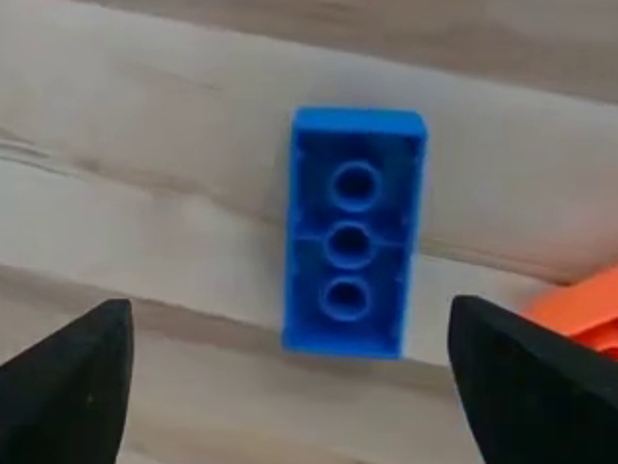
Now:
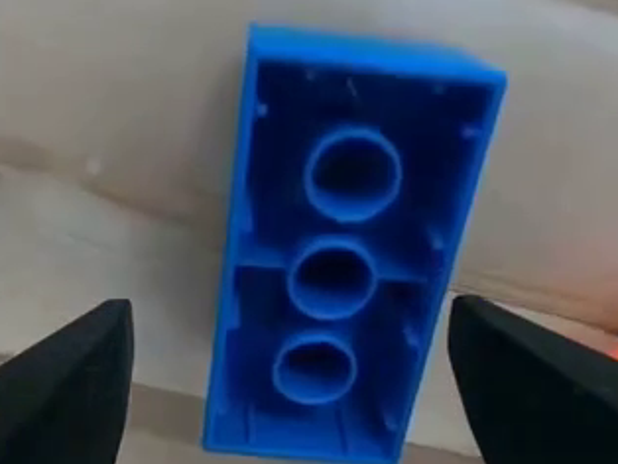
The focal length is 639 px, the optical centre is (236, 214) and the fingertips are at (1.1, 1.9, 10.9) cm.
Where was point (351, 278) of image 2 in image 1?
[359, 244]
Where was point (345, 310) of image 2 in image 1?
[358, 263]
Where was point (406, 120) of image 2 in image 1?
[383, 155]
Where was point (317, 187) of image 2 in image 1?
[336, 194]
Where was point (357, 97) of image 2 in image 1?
[353, 144]
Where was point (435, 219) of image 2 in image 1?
[404, 209]
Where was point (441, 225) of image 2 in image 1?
[406, 212]
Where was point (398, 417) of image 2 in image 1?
[397, 329]
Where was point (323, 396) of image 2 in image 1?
[352, 314]
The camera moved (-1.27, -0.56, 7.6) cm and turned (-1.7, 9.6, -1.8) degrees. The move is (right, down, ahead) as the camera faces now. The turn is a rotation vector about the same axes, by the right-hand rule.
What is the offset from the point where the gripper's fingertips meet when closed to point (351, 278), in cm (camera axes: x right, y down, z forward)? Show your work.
Match in image 1: (359, 244)
Lens distortion: small
Corrected for the turn = (359, 244) rotated by (1.7, -9.6, 1.8) degrees = (250, 227)
Disparity in x = 250 - 351 = -101 px
Pixels from centre = 250 - 236 = 14 px
Depth = (focal length × move right - pixels from centre × move ahead) / disparity = (639 × (-1.27) - 14 × 7.6) / (-101) = (-811.53 - 106.4) / (-101) = -917.93 / (-101) = 9.1 cm
Right of the camera = (x - centre x) × depth / focal length = (351 - 236) × 9.1 / 639 = 1.6 cm
Down from the camera = (y - centre y) × depth / focal length = (278 - 214) × 9.1 / 639 = 0.9 cm
From the fingertips = (right, down, depth) - fingertips = (1.6, 0.9, 9.1) - (1.1, 1.9, 10.9) = (0.5, -1.0, -1.8) cm
Between the fingers? maybe
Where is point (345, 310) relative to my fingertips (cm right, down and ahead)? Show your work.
Match in image 1: (358, 263)
Lens distortion: small
Corrected for the turn = (358, 263) rotated by (1.7, -9.6, 1.8) degrees = (248, 245)
Disparity in x = 248 - 345 = -97 px
Pixels from centre = 248 - 236 = 12 px
Depth = (focal length × move right - pixels from centre × move ahead) / disparity = (639 × (-1.27) - 12 × 7.6) / (-97) = (-811.53 - 91.2) / (-97) = -902.73 / (-97) = 9.3 cm
Right of the camera = (x - centre x) × depth / focal length = (345 - 236) × 9.3 / 639 = 1.6 cm
Down from the camera = (y - centre y) × depth / focal length = (310 - 214) × 9.3 / 639 = 1.4 cm
From the fingertips = (right, down, depth) - fingertips = (1.6, 1.4, 9.3) - (1.1, 1.9, 10.9) = (0.5, -0.5, -1.6) cm
Between the fingers? yes
